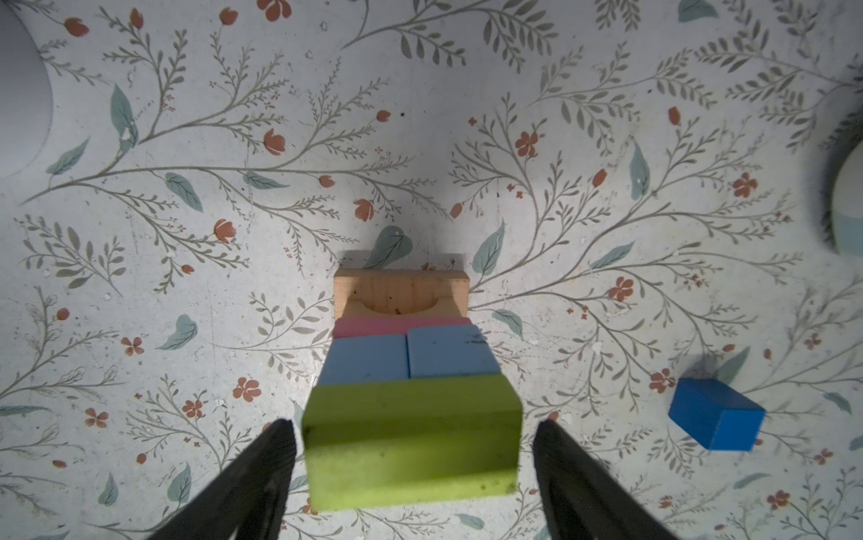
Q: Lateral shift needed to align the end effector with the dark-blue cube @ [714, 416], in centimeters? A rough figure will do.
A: Best guess: 19 cm right.
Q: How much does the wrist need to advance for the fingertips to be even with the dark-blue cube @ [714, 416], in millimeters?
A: It's 65 mm.
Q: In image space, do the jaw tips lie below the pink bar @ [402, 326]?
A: Yes.
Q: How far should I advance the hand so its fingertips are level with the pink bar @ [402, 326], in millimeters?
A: Approx. 42 mm.
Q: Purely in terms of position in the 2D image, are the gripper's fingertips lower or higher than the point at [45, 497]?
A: In the 2D image, the gripper's fingertips appear higher than the point at [45, 497].
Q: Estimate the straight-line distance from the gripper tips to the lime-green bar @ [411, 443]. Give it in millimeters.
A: About 12 mm from the lime-green bar @ [411, 443].
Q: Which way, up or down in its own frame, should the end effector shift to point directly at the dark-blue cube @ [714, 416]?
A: Move down.
